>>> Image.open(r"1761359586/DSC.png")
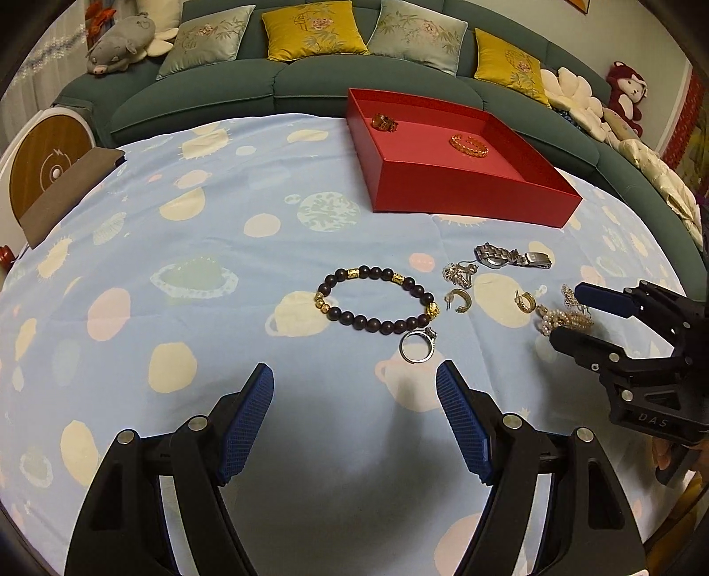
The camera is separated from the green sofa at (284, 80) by 638 mm.
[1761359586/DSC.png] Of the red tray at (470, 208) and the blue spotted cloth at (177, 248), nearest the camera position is the blue spotted cloth.
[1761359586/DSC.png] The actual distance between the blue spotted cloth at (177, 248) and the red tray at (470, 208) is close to 250 mm.
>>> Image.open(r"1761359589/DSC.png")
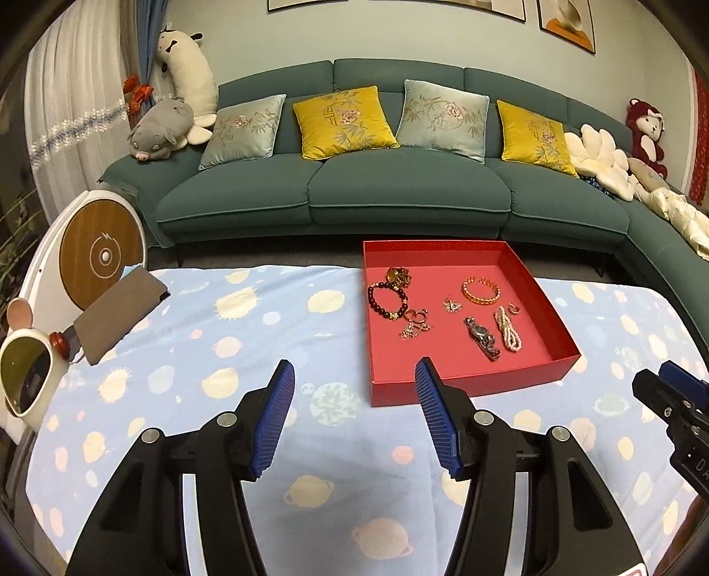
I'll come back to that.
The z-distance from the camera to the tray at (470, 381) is 233 mm.
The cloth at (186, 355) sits 311 mm from the camera.
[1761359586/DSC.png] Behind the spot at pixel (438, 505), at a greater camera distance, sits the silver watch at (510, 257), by 100 mm.
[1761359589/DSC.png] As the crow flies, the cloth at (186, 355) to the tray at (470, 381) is 342 mm.
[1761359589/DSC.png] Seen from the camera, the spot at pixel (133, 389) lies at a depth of 262 mm.
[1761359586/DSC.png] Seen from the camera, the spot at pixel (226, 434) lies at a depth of 70 mm.
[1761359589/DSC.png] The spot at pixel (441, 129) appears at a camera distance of 1003 mm.
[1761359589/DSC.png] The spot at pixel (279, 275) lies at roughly 421 mm from the camera.
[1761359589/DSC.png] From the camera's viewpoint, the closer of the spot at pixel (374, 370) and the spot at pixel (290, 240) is the spot at pixel (374, 370).
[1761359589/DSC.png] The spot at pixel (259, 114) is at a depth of 1041 mm.
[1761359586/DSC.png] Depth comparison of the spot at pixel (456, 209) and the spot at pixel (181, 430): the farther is the spot at pixel (456, 209).
